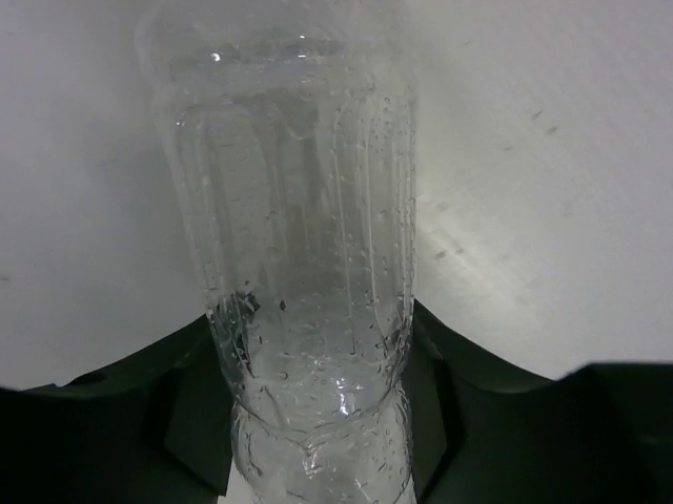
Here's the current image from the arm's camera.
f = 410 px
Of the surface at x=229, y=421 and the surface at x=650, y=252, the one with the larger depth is the surface at x=650, y=252.
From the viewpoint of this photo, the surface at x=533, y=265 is 15.9 centimeters away.
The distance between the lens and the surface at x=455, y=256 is 15.7 centimeters.
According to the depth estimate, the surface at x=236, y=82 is 13.1 centimeters from the camera.
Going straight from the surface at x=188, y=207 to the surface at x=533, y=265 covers 13.2 centimeters.
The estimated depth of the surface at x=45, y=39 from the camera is 13.2 centimeters.
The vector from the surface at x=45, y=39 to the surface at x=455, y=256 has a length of 15.9 centimeters.
